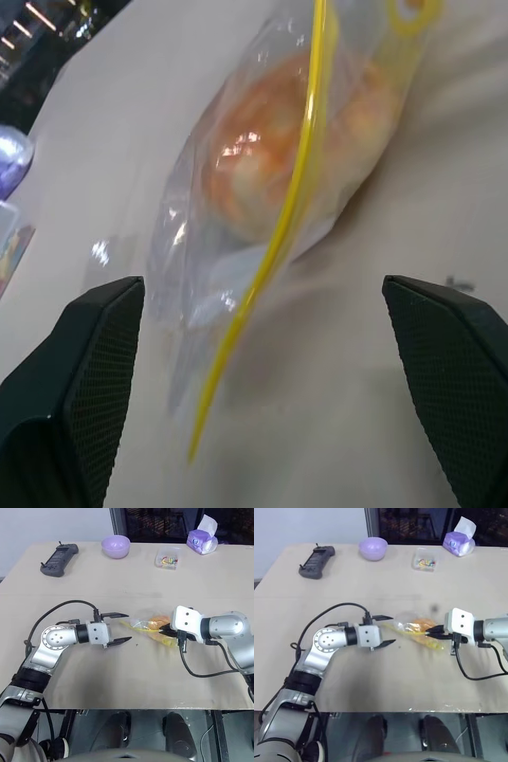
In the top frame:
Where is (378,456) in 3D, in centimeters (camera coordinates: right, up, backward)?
(3.4, -5.6, -11.6)

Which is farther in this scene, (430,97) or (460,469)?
(430,97)

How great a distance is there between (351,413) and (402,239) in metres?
0.06

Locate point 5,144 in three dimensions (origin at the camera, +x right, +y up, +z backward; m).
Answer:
(-0.322, 0.142, -0.515)

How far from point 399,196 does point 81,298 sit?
4.68 inches

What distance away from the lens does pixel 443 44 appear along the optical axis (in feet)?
0.59

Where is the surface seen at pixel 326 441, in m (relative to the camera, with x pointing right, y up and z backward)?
(0.022, -0.057, -0.128)

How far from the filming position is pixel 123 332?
0.08m

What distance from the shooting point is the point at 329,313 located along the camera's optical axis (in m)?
0.15

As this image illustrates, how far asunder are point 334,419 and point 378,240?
2.50 inches

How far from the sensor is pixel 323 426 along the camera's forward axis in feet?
0.43

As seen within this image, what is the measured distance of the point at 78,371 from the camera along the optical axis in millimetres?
62

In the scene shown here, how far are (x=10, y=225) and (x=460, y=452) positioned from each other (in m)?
0.43

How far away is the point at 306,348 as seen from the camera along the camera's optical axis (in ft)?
0.48

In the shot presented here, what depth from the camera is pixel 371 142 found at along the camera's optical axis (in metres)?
0.14

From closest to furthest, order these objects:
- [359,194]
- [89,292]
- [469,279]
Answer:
1. [89,292]
2. [469,279]
3. [359,194]

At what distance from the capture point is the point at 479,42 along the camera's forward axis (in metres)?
0.17

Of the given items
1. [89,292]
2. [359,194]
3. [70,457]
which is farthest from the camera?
[359,194]

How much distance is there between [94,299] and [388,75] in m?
0.12

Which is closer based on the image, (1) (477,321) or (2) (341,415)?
(1) (477,321)

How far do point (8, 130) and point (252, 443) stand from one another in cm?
56.5

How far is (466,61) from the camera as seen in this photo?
168 mm

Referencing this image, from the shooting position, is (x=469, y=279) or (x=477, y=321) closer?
(x=477, y=321)
